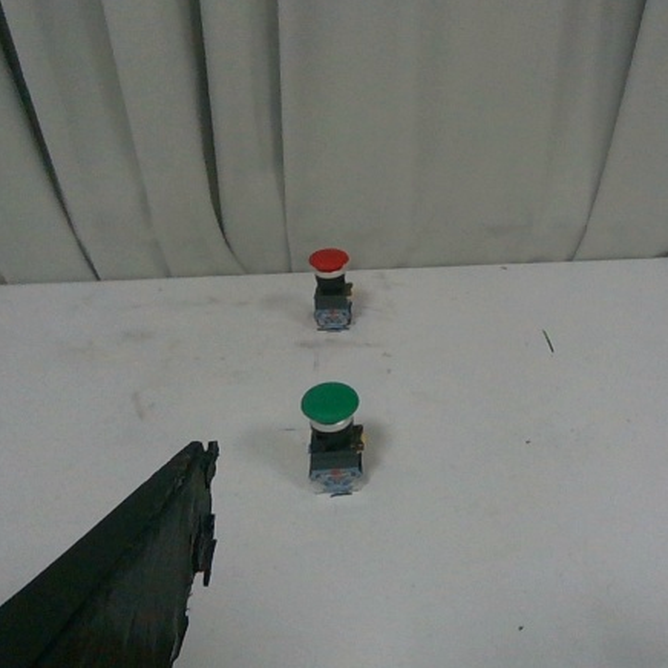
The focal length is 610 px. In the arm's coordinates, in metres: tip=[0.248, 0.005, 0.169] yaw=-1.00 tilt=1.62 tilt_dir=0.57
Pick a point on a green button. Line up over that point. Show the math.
Green button: pixel (330, 403)
Spot straight below the gripper: below the image
Offset right in the image ≈ -0.051 m
Offset up in the image ≈ 0.243 m
Image right, in the arm's axes = (cos(yaw), sin(yaw)) = (cos(-1.00), sin(-1.00)) = (0.540, -0.841)
Image up, in the arm's axes = (-sin(yaw), cos(yaw)) = (0.841, 0.540)
Move = offset right × image right + offset up × image up = -0.051 × (0.540, -0.841) + 0.243 × (0.841, 0.540) = (0.177, 0.174) m
New position = tip + move = (0.248, 0.005) + (0.177, 0.174) = (0.425, 0.179) m
Length of the move = √(0.177² + 0.174²) = 0.248 m
Already lined up (within 0.02 m)? 0.248 ≥ 0.02, so no
